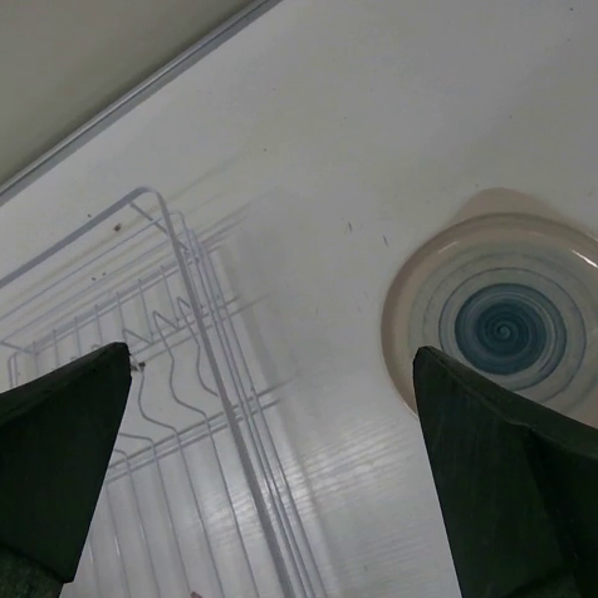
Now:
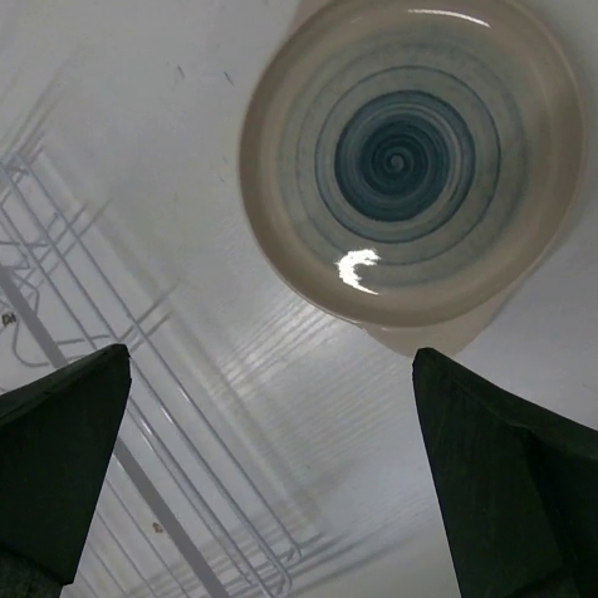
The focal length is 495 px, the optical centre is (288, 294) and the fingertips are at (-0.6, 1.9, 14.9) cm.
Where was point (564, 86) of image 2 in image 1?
out of view
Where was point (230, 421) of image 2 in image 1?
[304, 508]
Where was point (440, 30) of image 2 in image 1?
[553, 253]
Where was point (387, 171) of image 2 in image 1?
[496, 336]
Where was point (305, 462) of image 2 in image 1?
[364, 563]
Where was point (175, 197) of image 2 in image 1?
[315, 312]
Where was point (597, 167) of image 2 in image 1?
out of view
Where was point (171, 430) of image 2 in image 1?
[246, 502]
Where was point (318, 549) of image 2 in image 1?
out of view
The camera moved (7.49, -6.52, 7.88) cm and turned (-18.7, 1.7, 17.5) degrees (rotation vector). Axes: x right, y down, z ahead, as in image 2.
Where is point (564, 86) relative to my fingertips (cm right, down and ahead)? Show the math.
Match in image 1: out of view, so can't triangulate
Estimated depth ≈ 24.8 cm
Right of the camera ≈ 14.0 cm
Down from the camera ≈ -10.6 cm
Offset = (right, down, depth) − fingertips = (14.0, -10.6, 24.8) − (-0.6, 1.9, 14.9) = (14.6, -12.5, 9.9) cm
Between the fingers? no
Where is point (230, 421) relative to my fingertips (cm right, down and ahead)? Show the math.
Match in image 1: (304, 508)
Lens distortion: small
Corrected for the turn = (304, 508) rotated by (18.7, -1.7, -17.5) degrees = (324, 325)
Parallax in y = 325 − 421 = -96 px
Pixels from centre = 325 − 294 = 31 px
Depth = (focal length × move down − pixels from centre × move ahead) / parallax = (495 × (-6.52) − 31 × 7.88) / (-96) = (-3227.4 − 244.28) / (-96) = -3471.68 / (-96) = 36.2 cm
Right of the camera = (x − centre x) × depth / focal length = (230 − 288) × 36.2 / 495 = -4.2 cm
Down from the camera = (y − centre y) × depth / focal length = (421 − 294) × 36.2 / 495 = 9.3 cm
Offset = (right, down, depth) − fingertips = (-4.2, 9.3, 36.2) − (-0.6, 1.9, 14.9) = (-3.6, 7.4, 21.3) cm
Between the fingers? no
